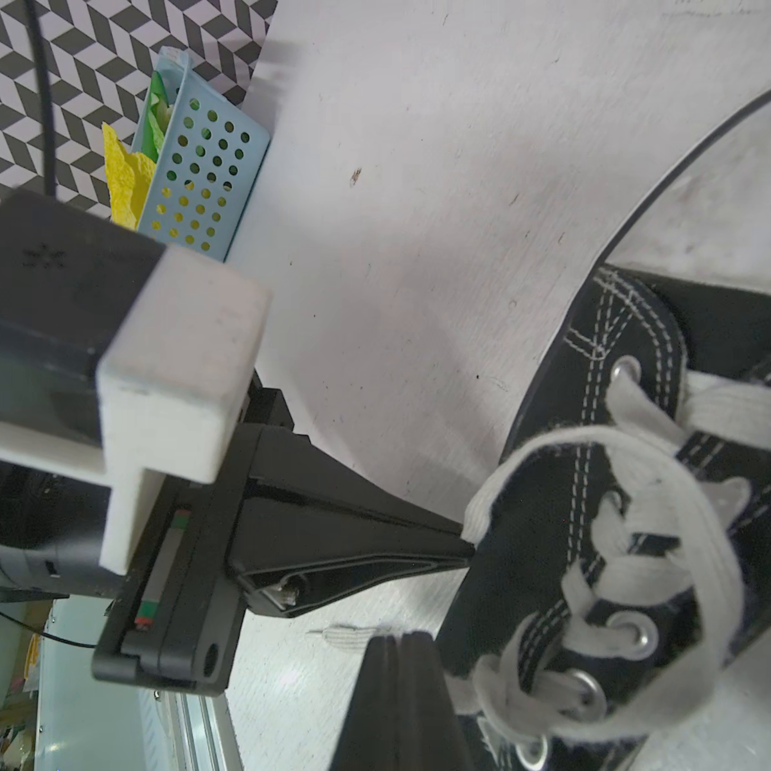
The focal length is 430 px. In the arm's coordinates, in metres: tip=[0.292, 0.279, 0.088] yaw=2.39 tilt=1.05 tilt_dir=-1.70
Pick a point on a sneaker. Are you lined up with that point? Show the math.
Sneaker: at (732, 440)
Going straight down, the gripper lands at: (503, 622)
Gap right in the image ≈ 0.064 m
Gap up in the image ≈ 0.040 m
Image right, in the arm's axes = (cos(yaw), sin(yaw)) = (cos(2.39), sin(2.39)) = (-0.731, 0.683)
Image up, in the arm's axes = (-sin(yaw), cos(yaw)) = (-0.683, -0.731)
Move = gap right × image right + gap up × image up = 0.064 × (-0.731, 0.683) + 0.040 × (-0.683, -0.731) = (-0.074, 0.014) m
Goal = tip + move = (0.292, 0.279) + (-0.074, 0.014) = (0.218, 0.293) m
Length of the move = √((-0.074)² + 0.014²) = 0.075 m
Lined up (within 0.02 m)? 0.075 ≥ 0.02, so no
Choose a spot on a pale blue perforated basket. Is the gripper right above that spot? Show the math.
Pale blue perforated basket: at (214, 151)
Going straight down, the gripper lands at: (503, 622)
Gap right in the image ≈ -0.228 m
Gap up in the image ≈ 0.326 m
Image right, in the arm's axes = (cos(yaw), sin(yaw)) = (cos(2.39), sin(2.39)) = (-0.731, 0.683)
Image up, in the arm's axes = (-sin(yaw), cos(yaw)) = (-0.683, -0.731)
Move = gap right × image right + gap up × image up = -0.228 × (-0.731, 0.683) + 0.326 × (-0.683, -0.731) = (-0.056, -0.394) m
Goal = tip + move = (0.292, 0.279) + (-0.056, -0.394) = (0.236, -0.115) m
Length of the move = √((-0.056)² + (-0.394)²) = 0.398 m
Lined up (within 0.02 m)? 0.398 ≥ 0.02, so no
